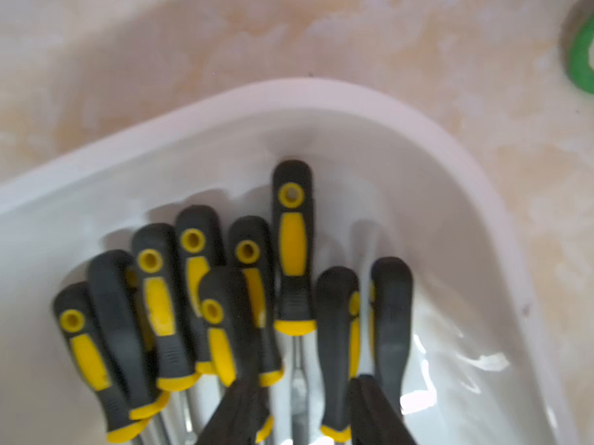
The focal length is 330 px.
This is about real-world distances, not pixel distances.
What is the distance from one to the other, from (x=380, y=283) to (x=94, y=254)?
0.117 metres

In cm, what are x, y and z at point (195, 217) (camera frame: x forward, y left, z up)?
(11.9, 3.7, 0.2)

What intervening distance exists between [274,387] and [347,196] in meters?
0.081

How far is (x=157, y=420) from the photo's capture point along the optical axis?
139mm

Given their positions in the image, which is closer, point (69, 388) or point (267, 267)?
point (267, 267)

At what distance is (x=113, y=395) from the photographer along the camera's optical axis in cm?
12.7

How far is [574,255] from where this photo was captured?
0.440 ft

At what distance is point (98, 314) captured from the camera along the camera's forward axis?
12.1 cm

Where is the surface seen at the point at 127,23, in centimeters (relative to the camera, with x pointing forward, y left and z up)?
(12.9, 6.7, 7.4)

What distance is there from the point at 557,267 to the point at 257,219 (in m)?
0.123

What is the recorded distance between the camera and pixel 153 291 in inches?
4.70

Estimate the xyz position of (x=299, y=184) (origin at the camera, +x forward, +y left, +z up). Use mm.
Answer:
(113, -1, 12)

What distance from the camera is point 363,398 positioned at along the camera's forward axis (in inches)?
3.41

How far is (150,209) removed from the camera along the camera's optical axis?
0.135m

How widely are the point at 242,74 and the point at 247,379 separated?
0.349 ft

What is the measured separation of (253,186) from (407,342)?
0.264 feet

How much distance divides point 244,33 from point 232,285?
3.59 inches

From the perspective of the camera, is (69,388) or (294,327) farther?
(69,388)

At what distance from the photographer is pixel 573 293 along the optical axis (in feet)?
0.445

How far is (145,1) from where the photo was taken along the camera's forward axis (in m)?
0.128
